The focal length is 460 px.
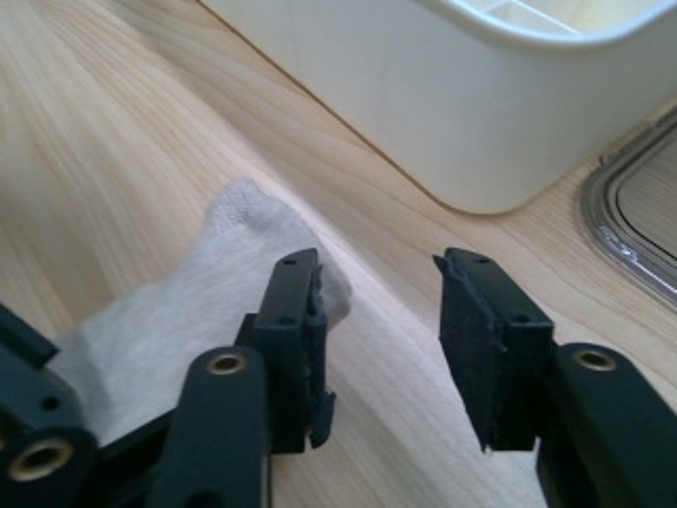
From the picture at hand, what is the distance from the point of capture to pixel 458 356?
0.090 metres

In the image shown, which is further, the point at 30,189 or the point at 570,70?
the point at 30,189

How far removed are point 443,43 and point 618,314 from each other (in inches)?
4.20

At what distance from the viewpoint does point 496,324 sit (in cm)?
7.3

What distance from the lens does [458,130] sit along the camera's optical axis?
148 millimetres

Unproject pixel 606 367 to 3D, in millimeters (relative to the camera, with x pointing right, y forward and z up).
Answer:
(39, 66, -16)

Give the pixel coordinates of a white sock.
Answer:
(199,295)

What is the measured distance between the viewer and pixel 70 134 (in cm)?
20.2

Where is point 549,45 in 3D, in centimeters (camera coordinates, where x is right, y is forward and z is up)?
(5.0, 10.8, 5.0)

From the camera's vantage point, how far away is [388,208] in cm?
18.0

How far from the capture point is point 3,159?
19.3cm

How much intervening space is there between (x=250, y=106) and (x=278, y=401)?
172 mm

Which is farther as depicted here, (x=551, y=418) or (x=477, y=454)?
(x=477, y=454)

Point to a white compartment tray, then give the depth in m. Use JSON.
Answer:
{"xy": [487, 117], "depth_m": 0.137}

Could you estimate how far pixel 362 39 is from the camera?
158 mm

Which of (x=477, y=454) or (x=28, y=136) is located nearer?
(x=477, y=454)

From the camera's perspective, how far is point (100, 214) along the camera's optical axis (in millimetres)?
177

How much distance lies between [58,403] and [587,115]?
0.163 meters

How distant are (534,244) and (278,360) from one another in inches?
5.13
